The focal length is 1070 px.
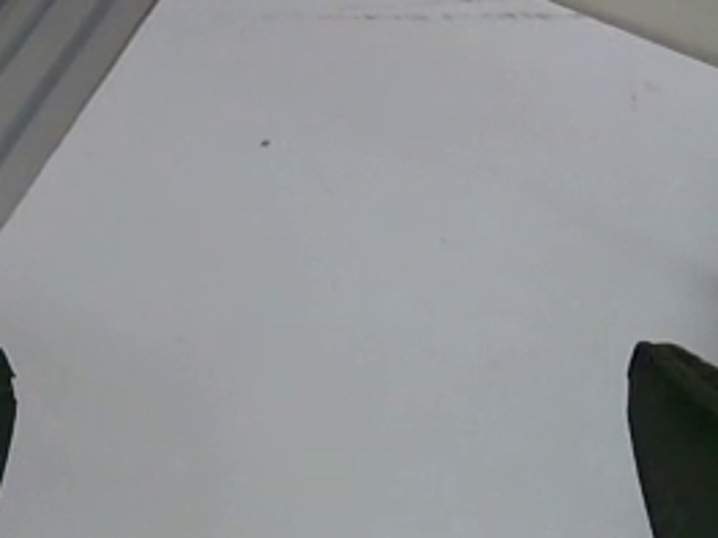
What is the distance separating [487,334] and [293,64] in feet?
0.66

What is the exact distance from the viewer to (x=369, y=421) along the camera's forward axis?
0.50 metres

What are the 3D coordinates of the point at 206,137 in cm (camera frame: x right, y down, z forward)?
(-8.3, -7.1, 57.6)

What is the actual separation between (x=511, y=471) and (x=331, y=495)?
8.9 centimetres

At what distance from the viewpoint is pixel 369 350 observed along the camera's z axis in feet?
1.71

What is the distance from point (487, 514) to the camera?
19.12 inches

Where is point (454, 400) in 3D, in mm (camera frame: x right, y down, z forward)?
(46, 63, 518)

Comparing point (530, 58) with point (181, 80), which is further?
point (530, 58)

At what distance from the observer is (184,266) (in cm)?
52.6

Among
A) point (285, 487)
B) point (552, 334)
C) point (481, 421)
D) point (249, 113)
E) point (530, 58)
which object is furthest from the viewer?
point (530, 58)

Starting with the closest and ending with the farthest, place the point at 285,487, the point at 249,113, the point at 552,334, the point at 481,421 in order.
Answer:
the point at 285,487 → the point at 481,421 → the point at 552,334 → the point at 249,113

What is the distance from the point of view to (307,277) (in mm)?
539

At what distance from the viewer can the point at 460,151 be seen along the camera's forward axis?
0.61m

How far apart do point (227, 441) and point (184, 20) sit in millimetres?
270

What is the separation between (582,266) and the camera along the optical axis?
587mm

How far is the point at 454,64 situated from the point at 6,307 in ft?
1.02

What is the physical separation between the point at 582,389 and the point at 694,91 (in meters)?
0.26

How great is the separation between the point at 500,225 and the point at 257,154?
0.454ft

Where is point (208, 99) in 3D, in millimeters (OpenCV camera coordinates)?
(-83, -94, 593)

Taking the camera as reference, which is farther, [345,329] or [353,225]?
[353,225]

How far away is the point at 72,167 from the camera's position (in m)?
0.54

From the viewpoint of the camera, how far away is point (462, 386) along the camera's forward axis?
52.3 cm
